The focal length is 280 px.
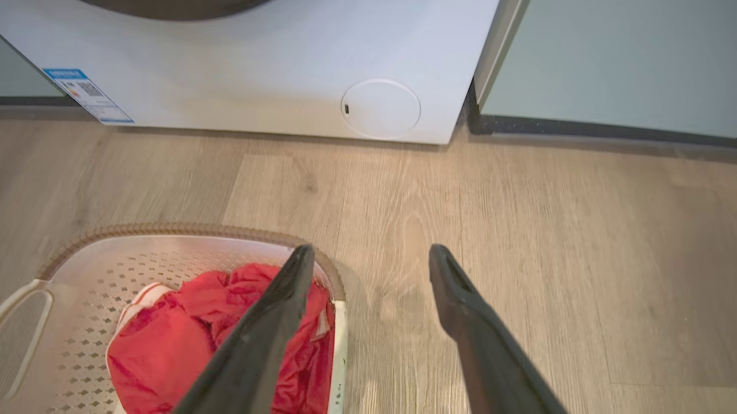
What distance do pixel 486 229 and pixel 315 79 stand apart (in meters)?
0.309

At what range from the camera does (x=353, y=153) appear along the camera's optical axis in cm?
47.0

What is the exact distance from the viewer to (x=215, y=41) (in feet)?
1.002

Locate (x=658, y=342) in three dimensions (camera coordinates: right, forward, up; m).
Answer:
(0.371, 0.340, -0.175)

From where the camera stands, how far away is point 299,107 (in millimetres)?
392

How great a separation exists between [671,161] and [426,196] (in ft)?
1.411

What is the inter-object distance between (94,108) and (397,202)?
505 millimetres

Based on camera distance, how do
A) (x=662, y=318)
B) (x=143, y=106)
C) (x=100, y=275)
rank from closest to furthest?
(x=100, y=275), (x=662, y=318), (x=143, y=106)

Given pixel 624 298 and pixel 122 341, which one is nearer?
pixel 122 341

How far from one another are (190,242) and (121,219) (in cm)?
25.8

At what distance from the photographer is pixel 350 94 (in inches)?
14.20

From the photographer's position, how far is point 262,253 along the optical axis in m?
0.295

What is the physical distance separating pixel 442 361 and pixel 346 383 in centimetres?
11.7

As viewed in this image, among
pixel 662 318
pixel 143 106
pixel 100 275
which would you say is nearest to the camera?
pixel 100 275

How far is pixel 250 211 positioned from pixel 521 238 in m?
0.401

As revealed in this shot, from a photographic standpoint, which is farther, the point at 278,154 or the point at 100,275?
the point at 278,154

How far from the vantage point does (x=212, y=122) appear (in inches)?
17.43

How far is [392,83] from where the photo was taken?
33.9 centimetres

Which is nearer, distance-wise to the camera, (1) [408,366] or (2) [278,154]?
(1) [408,366]

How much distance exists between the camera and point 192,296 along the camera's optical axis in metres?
0.313

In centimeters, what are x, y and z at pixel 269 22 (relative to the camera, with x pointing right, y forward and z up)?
(-9.7, 27.9, 18.2)

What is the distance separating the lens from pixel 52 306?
0.247 metres

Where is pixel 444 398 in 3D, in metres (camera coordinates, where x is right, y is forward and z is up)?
(0.090, 0.324, -0.225)
